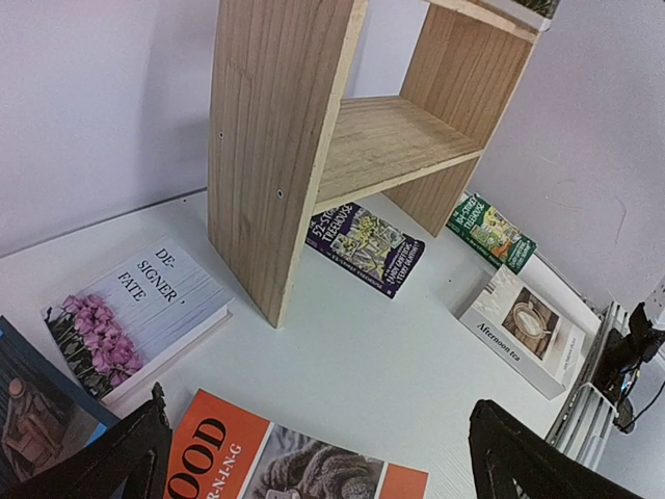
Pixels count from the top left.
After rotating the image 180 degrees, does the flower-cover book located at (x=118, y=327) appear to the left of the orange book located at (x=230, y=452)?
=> no
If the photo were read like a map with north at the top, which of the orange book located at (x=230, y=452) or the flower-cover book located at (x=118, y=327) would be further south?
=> the orange book
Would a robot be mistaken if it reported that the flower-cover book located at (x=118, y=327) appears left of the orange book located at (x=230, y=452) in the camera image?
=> no
